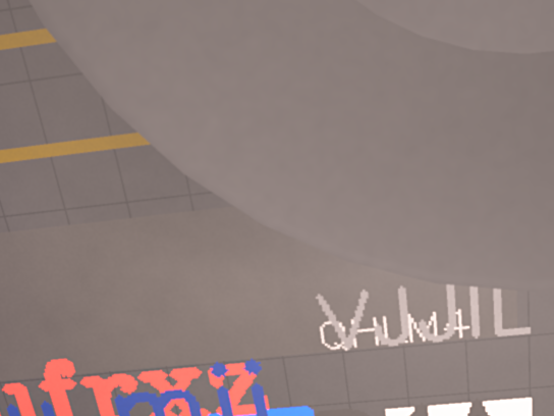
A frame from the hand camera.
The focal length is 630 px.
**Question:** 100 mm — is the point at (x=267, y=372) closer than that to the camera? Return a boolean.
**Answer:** False

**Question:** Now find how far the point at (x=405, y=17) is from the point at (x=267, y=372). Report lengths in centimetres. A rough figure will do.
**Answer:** 11 cm.

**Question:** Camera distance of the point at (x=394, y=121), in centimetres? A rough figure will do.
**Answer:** 15 cm.

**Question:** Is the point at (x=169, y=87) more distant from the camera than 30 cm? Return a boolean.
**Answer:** False

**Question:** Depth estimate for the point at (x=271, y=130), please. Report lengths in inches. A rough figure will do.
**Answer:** 6 in.

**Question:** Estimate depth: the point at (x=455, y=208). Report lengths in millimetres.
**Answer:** 146 mm.

